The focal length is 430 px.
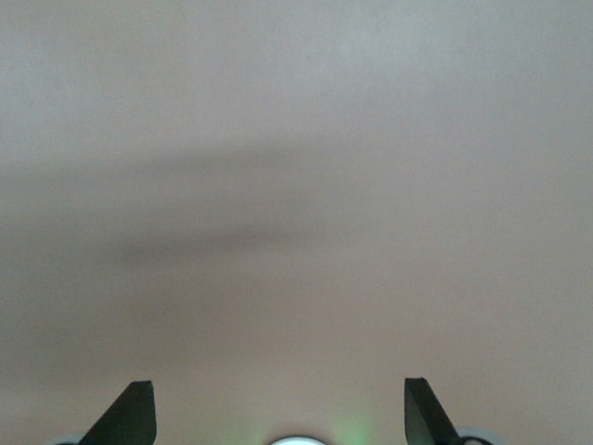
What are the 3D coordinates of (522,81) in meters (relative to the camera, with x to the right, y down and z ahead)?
(0.293, -0.182, 0.542)

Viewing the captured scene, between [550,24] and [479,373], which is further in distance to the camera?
[479,373]

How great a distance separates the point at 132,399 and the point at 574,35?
0.630m

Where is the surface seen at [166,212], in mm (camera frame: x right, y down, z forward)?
(-185, -14, 611)

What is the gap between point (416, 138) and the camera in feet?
1.873

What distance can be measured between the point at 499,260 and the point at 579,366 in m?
0.243

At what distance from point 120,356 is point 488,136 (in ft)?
2.116

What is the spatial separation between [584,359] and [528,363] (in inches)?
3.55

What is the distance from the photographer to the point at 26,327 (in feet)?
2.196

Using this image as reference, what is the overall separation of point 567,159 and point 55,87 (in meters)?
0.693

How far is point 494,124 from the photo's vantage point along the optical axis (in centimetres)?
56.0

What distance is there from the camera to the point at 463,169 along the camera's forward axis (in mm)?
580

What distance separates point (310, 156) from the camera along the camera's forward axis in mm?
584

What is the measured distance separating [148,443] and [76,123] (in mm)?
537

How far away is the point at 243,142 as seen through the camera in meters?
0.581

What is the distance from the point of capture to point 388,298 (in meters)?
0.642

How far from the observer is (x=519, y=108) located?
1.812ft

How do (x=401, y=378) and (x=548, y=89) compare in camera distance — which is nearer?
(x=548, y=89)

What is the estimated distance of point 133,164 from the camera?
1.942ft

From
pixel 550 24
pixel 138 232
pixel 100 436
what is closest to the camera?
pixel 100 436

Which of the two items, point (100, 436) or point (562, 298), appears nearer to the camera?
point (100, 436)

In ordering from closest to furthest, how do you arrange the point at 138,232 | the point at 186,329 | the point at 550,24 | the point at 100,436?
the point at 100,436 < the point at 550,24 < the point at 138,232 < the point at 186,329

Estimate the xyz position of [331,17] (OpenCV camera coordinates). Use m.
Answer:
(0.043, -0.255, 0.528)
